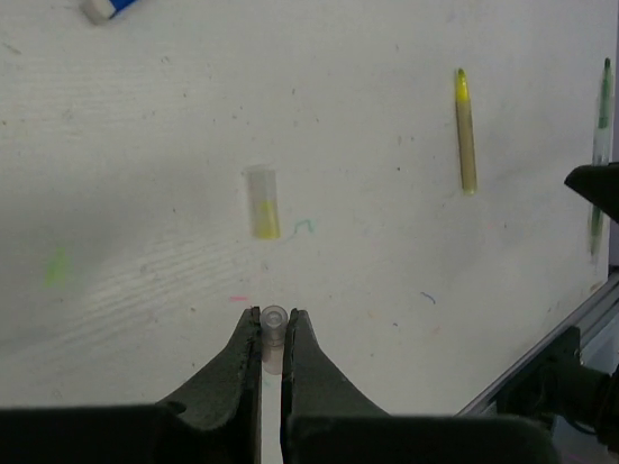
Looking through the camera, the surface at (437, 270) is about 374 mm away.
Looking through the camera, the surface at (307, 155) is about 272 mm away.
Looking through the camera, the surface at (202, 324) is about 238 mm away.
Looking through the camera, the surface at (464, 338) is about 415 mm away.
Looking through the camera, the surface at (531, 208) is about 475 mm away.
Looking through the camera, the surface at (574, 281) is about 579 mm away.
